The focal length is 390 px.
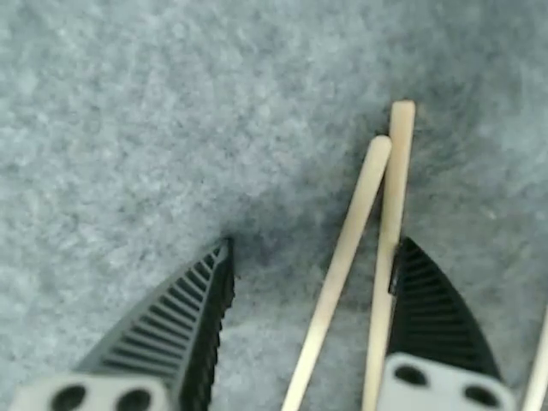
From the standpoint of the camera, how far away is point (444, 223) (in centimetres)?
11.7

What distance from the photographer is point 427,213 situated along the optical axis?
4.51 inches

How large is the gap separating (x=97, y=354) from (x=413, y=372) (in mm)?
64

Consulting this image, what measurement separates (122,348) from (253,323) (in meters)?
0.051

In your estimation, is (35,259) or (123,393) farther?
(35,259)

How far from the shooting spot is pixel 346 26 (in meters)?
0.092

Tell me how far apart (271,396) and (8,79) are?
12.6 cm

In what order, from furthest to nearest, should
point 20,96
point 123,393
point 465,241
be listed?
1. point 465,241
2. point 20,96
3. point 123,393

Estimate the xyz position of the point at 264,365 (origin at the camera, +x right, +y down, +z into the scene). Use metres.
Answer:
(-0.003, 0.054, 0.133)

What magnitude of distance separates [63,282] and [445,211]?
11.4 centimetres

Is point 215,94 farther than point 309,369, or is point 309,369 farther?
point 309,369

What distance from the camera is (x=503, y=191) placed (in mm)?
114

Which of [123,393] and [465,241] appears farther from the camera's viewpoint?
[465,241]

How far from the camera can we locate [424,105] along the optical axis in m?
0.102

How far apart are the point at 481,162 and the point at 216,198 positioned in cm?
7.5

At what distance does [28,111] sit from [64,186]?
2.0cm

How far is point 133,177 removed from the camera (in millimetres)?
103

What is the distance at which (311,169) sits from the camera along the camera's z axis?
106 mm

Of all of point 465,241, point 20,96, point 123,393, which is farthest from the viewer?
point 465,241

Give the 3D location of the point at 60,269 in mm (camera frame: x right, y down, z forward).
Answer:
(-61, 18, 111)

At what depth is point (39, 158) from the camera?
0.099m

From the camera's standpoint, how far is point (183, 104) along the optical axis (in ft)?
0.315

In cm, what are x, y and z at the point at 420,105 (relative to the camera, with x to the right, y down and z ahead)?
(3.9, -2.6, 10.2)
